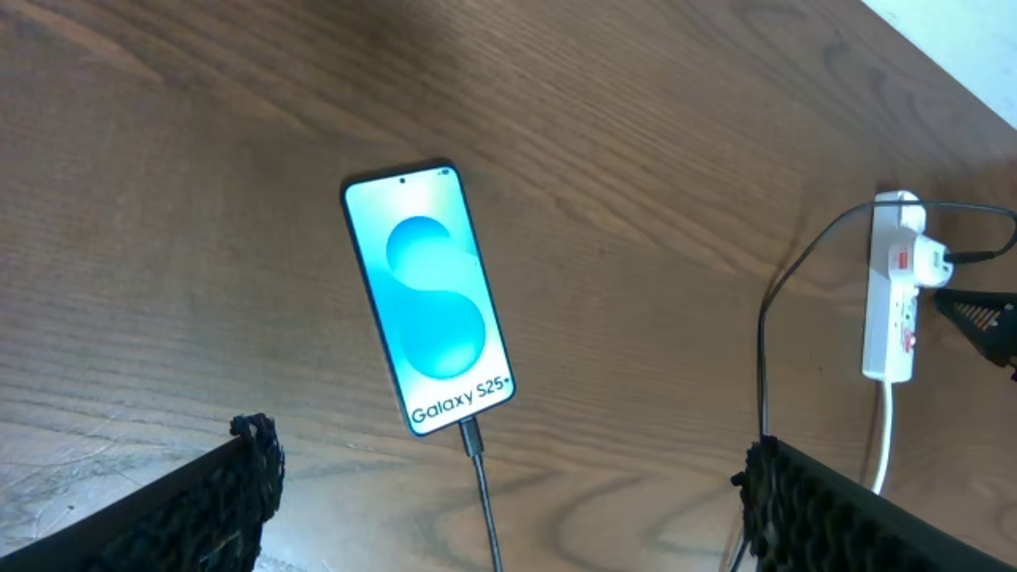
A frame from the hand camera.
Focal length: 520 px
> Compute the real length of the phone at (404, 200). [m]
0.160
> I need the width of the phone at (404, 200). [m]
0.072
